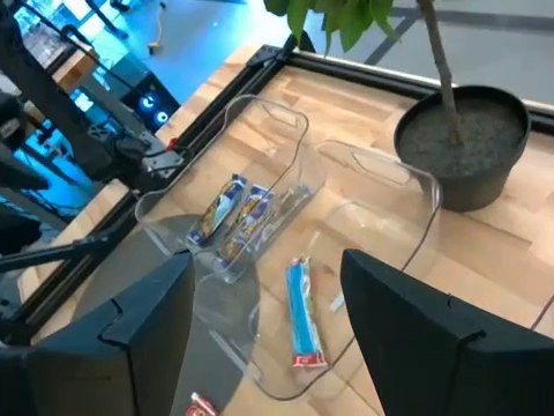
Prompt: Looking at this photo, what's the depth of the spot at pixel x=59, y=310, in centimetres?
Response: The depth is 66.2 centimeters.

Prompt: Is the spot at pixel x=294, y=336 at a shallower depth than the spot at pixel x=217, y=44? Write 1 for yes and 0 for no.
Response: 1

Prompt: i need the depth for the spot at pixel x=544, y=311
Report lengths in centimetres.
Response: The spot at pixel x=544, y=311 sits about 37.0 centimeters away.

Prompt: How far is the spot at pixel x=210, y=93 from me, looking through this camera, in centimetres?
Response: Maybe 81.5 centimeters.

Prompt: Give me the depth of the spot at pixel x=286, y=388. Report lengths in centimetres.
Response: Depth: 42.6 centimeters.

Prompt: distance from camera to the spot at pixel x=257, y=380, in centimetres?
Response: Estimated at 44.3 centimeters.

